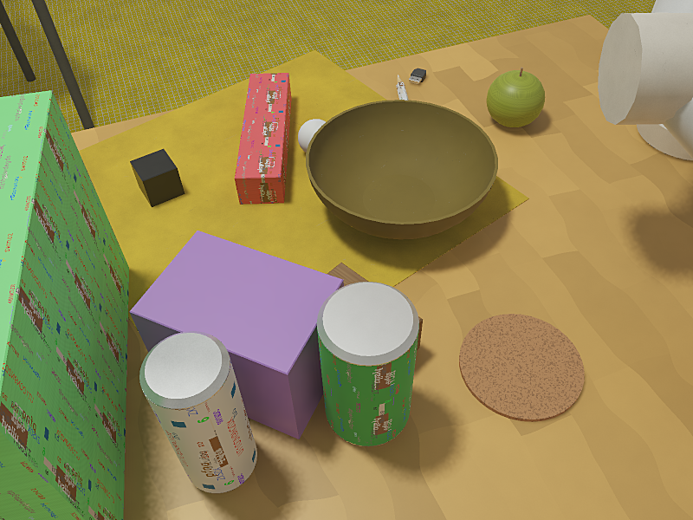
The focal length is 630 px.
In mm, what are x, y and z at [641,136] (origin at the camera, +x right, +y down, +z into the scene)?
(332, -139, 711)

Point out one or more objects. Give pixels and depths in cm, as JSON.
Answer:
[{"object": "coaster", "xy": [521, 367], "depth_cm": 51.3}, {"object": "box", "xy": [264, 140], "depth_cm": 66.1}, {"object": "plug", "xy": [417, 75], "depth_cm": 78.6}, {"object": "block", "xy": [158, 177], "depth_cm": 63.0}]

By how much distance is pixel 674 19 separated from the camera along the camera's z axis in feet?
1.457

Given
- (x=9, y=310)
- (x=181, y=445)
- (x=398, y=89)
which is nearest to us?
(x=9, y=310)

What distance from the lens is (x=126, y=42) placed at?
6.877ft

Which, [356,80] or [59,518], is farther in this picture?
[356,80]

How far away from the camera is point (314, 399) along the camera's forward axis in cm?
48.3

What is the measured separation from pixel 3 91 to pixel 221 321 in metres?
1.853

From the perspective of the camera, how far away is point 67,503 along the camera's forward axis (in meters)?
0.348

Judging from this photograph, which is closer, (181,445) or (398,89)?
(181,445)

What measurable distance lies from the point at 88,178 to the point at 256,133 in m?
0.208

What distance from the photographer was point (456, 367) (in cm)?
52.0

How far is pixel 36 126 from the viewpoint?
42.2cm

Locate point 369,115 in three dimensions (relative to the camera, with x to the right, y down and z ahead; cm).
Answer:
(2.4, -15.2, 66.7)

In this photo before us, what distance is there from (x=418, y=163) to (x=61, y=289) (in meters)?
0.397

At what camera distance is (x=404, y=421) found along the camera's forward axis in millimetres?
471

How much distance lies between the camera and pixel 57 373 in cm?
36.5

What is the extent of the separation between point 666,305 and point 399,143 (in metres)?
0.305
